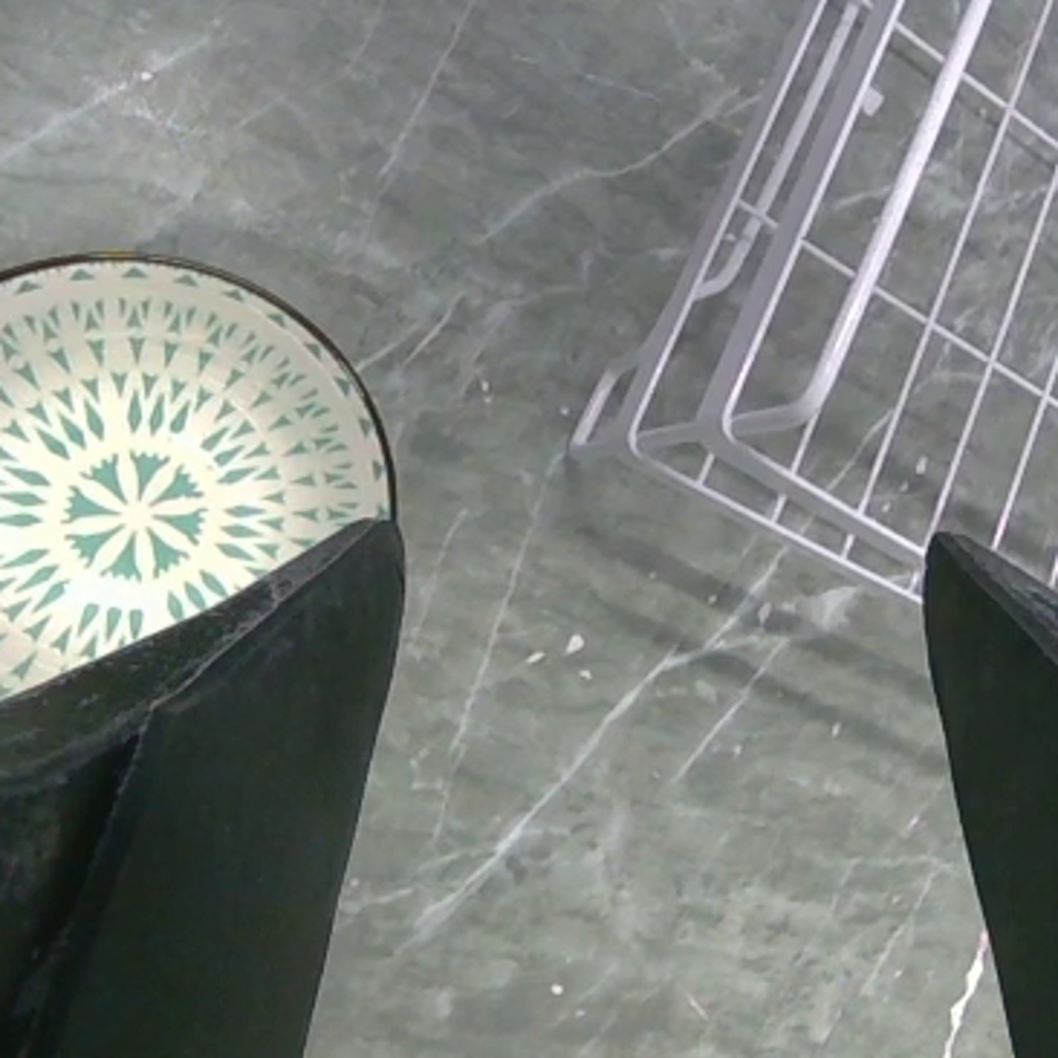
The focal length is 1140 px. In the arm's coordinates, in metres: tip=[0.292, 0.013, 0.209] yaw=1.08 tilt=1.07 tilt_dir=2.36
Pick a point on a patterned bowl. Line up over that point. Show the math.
Patterned bowl: pixel (99, 440)
Going straight down, the gripper lands at: (376, 547)
Offset right in the image ~ -0.073 m
Offset up in the image ~ 0.027 m
Image right, in the arm's axes = (cos(yaw), sin(yaw)) = (cos(1.08), sin(1.08)) = (0.471, 0.882)
Image up, in the arm's axes = (-sin(yaw), cos(yaw)) = (-0.882, 0.471)
Move = offset right * image right + offset up * image up = -0.073 * (0.471, 0.882) + 0.027 * (-0.882, 0.471) = (-0.058, -0.052) m
Goal = tip + move = (0.292, 0.013) + (-0.058, -0.052) = (0.234, -0.039) m
Distance to move = sqrt((-0.058)**2 + (-0.052)**2) = 0.078 m
Already lined up (within 0.02 m)? 0.078 >= 0.02, so no
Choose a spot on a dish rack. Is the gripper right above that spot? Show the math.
Dish rack: pixel (1056, 264)
Going straight down, the gripper lands at: (376, 547)
Offset right in the image ~ 0.260 m
Offset up in the image ~ 0.110 m
Image right, in the arm's axes = (cos(yaw), sin(yaw)) = (cos(1.08), sin(1.08)) = (0.471, 0.882)
Image up, in the arm's axes = (-sin(yaw), cos(yaw)) = (-0.882, 0.471)
Move = offset right * image right + offset up * image up = 0.260 * (0.471, 0.882) + 0.110 * (-0.882, 0.471) = (0.025, 0.281) m
Goal = tip + move = (0.292, 0.013) + (0.025, 0.281) = (0.317, 0.294) m
Distance to move = sqrt(0.025**2 + 0.281**2) = 0.282 m
Lined up (within 0.02 m)? 0.282 >= 0.02, so no
